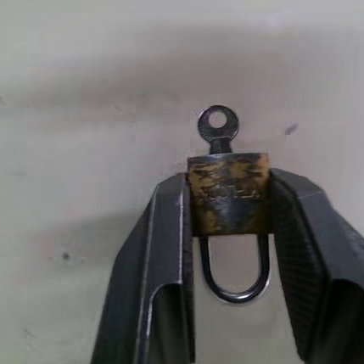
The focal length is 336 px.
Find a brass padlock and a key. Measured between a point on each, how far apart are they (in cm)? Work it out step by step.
Brass padlock: pixel (229, 193), depth ≈ 9.2 cm
Key: pixel (216, 127), depth ≈ 11.5 cm
Offset in the image plane ≈ 2.1 cm
Depth offset = 11.5 - 9.2 = 2.3 cm
Total distance = sqrt(offset in the image plane^2 + depth offset^2) = sqrt(2.1^2 + 2.3^2) = 3.1 cm
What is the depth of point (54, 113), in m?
0.112
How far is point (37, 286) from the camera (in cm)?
9.6
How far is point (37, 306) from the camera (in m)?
0.094
